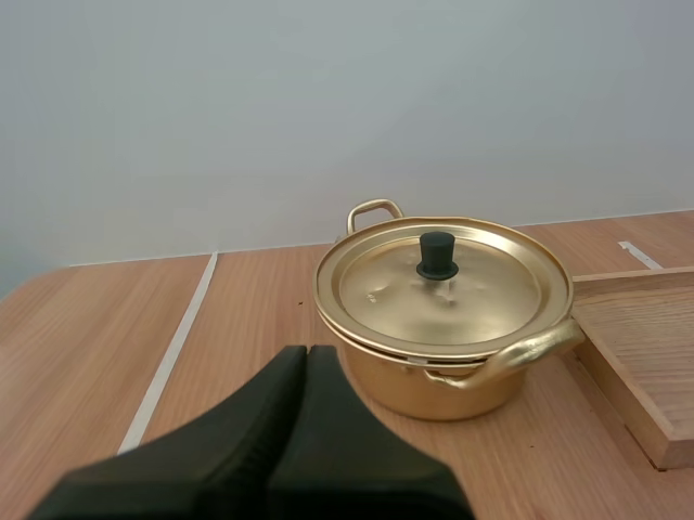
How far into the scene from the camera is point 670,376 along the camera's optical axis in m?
0.28

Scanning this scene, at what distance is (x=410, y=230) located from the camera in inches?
13.84

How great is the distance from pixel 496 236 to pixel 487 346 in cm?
13.2

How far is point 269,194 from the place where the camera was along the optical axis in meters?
0.47

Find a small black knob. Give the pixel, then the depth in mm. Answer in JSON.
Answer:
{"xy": [436, 256], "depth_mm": 272}

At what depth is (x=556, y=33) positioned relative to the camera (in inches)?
15.61

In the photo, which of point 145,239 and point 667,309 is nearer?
point 667,309

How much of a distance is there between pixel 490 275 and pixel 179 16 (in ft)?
1.14

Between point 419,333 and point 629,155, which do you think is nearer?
point 419,333

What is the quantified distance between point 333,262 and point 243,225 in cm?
20.9

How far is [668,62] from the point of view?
0.42 metres

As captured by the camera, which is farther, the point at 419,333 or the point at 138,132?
the point at 138,132

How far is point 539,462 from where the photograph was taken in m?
0.24

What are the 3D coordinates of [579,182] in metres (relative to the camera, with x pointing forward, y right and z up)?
(0.477, 0.257, 0.085)

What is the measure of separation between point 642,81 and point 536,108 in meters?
0.11

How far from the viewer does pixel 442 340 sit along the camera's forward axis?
0.23 metres

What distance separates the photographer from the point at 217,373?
0.33m

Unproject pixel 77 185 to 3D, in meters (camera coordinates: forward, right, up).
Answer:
(0.450, -0.298, 0.077)
